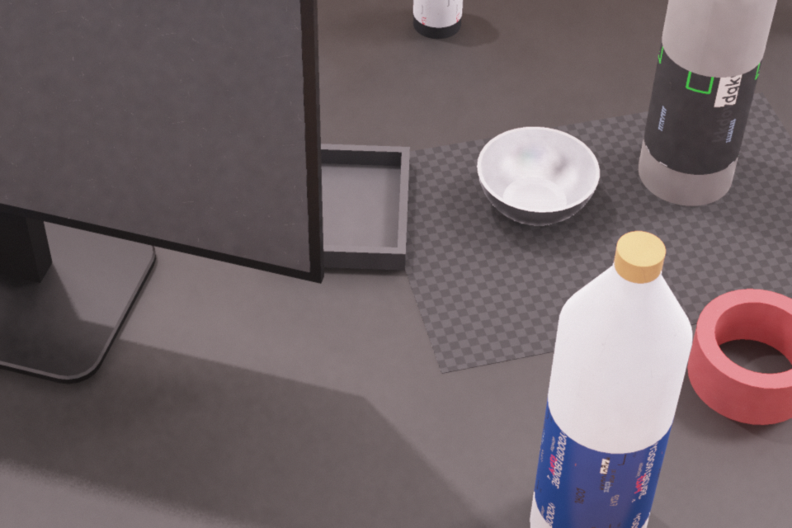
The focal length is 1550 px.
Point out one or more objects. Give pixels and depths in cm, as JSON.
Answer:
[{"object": "bottle", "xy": [612, 394], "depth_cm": 100.4}, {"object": "tray", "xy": [365, 205], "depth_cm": 141.6}]

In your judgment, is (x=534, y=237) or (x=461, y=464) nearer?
(x=461, y=464)

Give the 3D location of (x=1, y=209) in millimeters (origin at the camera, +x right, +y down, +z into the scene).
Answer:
(-322, -44, 1264)

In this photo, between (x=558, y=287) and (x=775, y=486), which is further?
(x=558, y=287)

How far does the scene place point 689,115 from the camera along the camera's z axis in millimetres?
1351

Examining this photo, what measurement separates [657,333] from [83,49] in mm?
452

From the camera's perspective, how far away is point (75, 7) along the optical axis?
42.38 inches

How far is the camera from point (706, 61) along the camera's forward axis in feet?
4.276

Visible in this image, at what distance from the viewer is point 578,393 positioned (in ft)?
3.350

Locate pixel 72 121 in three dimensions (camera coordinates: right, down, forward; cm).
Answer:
(-24.3, -10.7, 116.3)

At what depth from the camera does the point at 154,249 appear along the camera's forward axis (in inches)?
53.90

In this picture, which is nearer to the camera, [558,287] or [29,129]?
[29,129]

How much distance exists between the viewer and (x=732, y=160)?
1.403 meters

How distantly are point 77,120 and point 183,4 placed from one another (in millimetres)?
163

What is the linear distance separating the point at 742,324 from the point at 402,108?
40.6 centimetres

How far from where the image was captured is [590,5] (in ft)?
5.336

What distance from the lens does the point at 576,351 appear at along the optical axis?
1.003 metres

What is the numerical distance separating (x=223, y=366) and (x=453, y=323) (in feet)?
0.654
